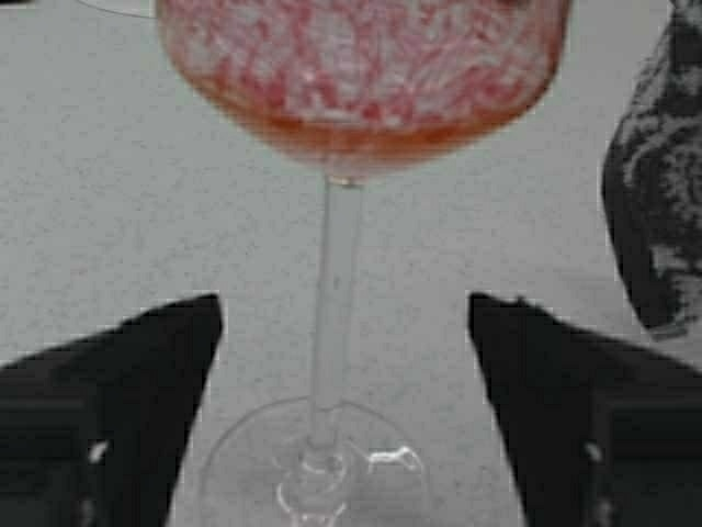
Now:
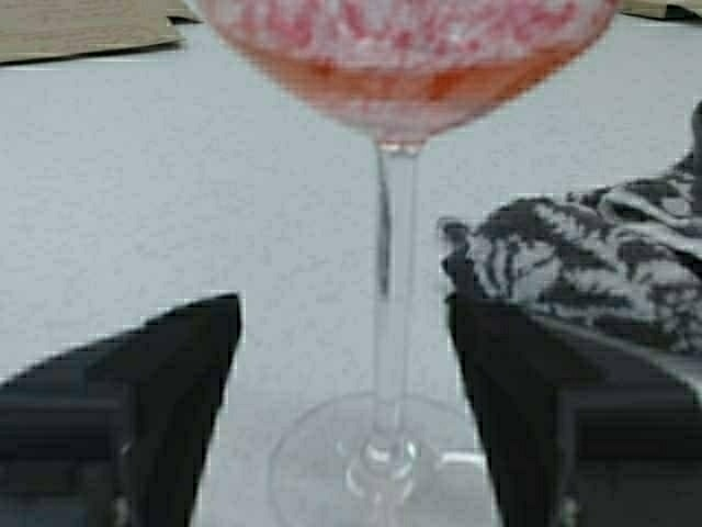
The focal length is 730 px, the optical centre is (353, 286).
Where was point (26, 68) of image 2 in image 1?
out of view
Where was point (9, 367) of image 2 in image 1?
out of view
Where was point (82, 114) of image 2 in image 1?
out of view
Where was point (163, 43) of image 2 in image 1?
out of view
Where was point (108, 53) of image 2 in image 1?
out of view
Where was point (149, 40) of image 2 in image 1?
out of view
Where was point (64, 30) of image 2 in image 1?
out of view
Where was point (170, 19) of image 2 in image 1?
out of view
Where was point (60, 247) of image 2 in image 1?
out of view
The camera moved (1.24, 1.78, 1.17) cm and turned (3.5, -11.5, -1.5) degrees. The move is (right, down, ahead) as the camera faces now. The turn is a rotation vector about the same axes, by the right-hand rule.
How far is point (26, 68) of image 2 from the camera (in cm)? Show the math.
Match in image 1: out of view, so can't triangulate
Estimated depth ≈ 58.2 cm
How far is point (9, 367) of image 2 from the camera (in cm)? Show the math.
Match in image 1: out of view, so can't triangulate
Estimated depth ≈ 24.7 cm
